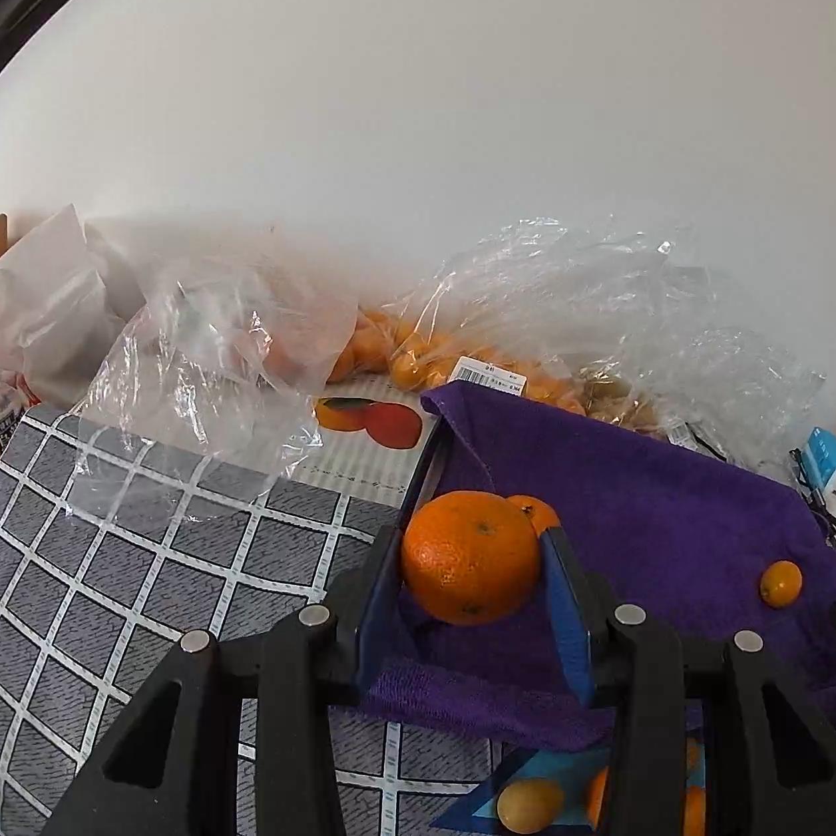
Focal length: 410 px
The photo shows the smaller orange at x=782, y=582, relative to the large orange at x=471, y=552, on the right.
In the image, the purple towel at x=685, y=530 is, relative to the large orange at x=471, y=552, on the right.
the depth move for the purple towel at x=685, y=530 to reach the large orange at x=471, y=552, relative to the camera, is closer
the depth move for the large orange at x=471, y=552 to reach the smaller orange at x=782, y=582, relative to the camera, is farther
